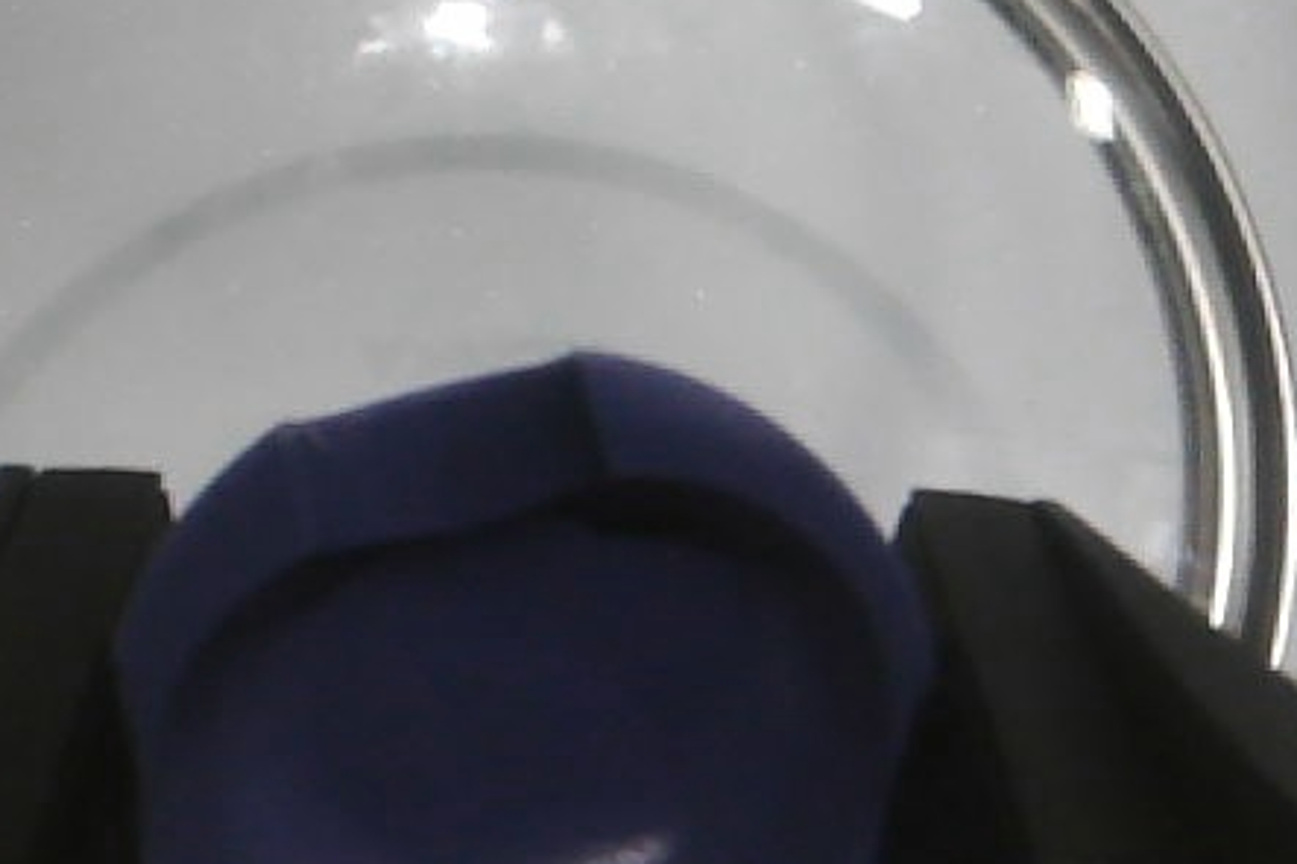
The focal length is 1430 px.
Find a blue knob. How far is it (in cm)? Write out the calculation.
Position in the image: (522, 675)
Edge pixels: (121, 683), (926, 683)
Size in pixels = 926 − 121 = 805 px
Actual size ≈ 4.9 cm
Depth = focal length × actual size ÷ size in pixels = 1430 × 4.9 ÷ 805 = 8.7 cm
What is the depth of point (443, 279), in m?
0.20
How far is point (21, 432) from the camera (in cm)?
20.4
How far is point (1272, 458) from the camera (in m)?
0.15
